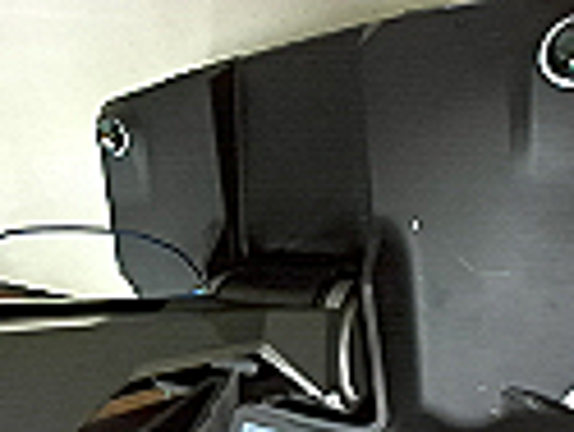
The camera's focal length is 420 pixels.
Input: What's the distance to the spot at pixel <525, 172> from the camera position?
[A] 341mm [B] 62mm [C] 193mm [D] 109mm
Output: [A] 341mm
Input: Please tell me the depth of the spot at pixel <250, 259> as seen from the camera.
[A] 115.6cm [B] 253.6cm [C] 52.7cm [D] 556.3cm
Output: [C] 52.7cm
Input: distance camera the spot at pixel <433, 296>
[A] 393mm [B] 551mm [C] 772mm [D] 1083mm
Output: [A] 393mm
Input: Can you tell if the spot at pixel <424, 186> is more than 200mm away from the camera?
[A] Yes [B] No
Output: [A] Yes
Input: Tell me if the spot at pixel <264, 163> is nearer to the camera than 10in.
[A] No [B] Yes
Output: [A] No
